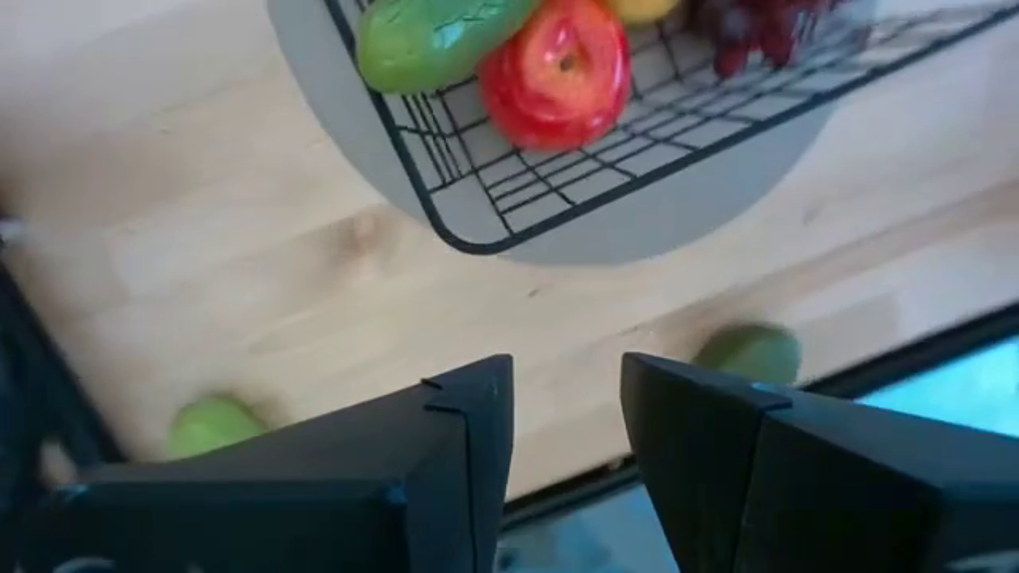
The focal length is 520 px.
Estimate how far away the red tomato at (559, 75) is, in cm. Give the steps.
Actual size ~ 7.7 cm
Edges: (478, 75), (629, 75)
Size in the image = 629 - 478 = 151 px
Distance from the camera = focal length * actual size / size in the image = 520 * 7.7 / 151 = 26.5 cm
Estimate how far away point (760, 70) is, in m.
0.334
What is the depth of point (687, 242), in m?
0.361
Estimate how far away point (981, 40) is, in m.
0.354
